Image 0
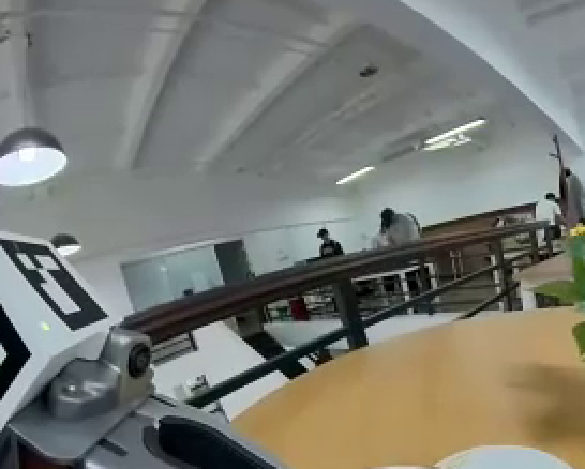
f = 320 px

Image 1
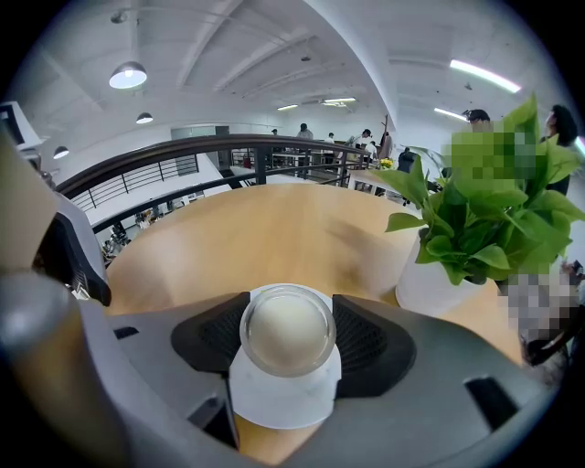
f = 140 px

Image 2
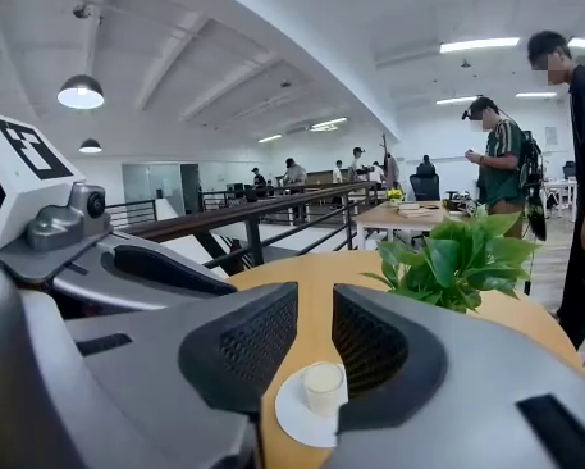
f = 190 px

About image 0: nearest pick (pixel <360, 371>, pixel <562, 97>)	Pixel <360, 371>
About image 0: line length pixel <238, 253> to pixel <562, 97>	6.16 m
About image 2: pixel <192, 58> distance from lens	2.60 m
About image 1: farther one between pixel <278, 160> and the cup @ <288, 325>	Pixel <278, 160>
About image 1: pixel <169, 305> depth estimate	0.14 m
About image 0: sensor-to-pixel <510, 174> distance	4.86 m
